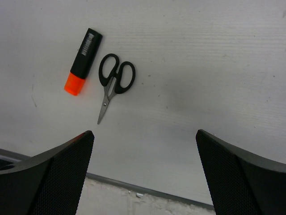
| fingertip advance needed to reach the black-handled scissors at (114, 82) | 12.3 centimeters |
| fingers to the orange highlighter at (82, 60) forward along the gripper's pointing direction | 14.4 centimeters |
